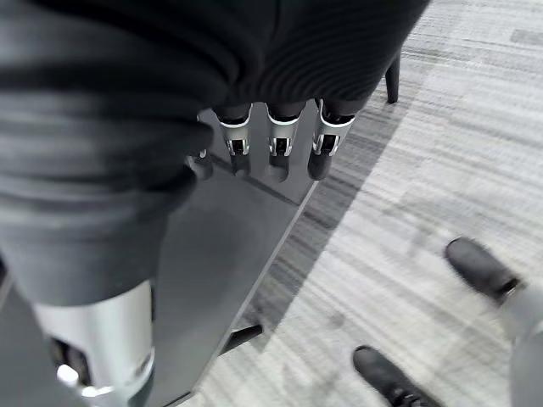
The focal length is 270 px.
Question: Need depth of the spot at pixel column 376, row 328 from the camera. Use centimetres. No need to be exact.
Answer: 56

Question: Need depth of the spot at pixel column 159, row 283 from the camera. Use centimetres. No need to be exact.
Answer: 27

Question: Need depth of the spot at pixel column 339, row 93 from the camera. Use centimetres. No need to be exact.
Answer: 9

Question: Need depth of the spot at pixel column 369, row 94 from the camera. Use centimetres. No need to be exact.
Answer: 10

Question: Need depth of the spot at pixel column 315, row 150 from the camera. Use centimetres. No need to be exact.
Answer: 16

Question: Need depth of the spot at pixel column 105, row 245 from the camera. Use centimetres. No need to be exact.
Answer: 5

